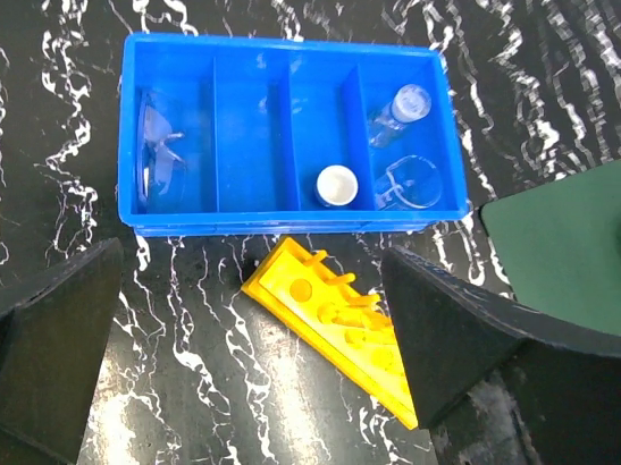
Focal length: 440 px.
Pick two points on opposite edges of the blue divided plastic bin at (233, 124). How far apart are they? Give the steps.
Physical size ~ 34.9 cm
Edges: (119, 134), (455, 134)
Size in pixels = 455 - 119 = 336 px
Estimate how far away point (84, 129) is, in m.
0.498
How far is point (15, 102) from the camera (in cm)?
49.3
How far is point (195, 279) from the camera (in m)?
0.474
